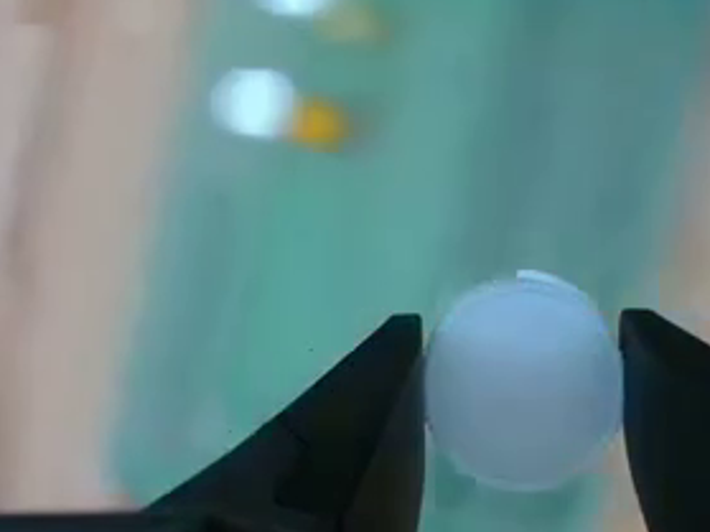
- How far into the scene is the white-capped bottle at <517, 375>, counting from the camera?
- 10.4cm
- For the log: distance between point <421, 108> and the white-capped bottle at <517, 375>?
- 26.6cm
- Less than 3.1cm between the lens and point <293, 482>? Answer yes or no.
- No
